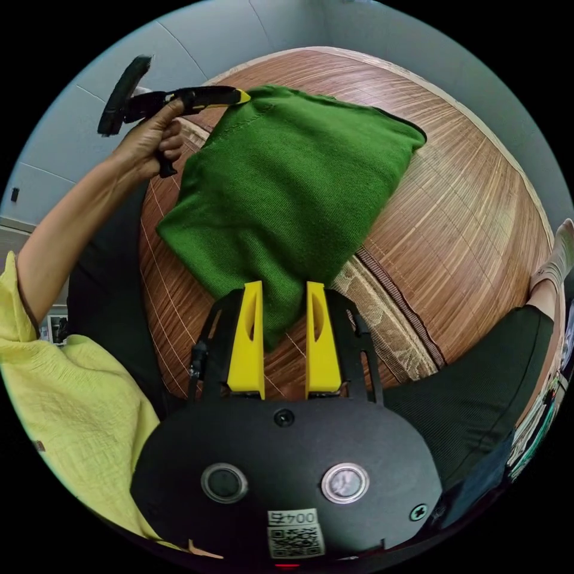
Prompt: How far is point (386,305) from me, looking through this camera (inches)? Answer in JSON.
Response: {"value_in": 6.6}

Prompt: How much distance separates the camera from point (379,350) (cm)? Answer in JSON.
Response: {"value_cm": 16.4}

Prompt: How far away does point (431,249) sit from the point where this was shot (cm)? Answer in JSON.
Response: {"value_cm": 15.5}

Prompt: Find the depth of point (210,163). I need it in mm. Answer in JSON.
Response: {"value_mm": 170}

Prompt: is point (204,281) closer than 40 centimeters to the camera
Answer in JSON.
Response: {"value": true}

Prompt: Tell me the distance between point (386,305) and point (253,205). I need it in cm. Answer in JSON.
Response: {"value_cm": 18.0}

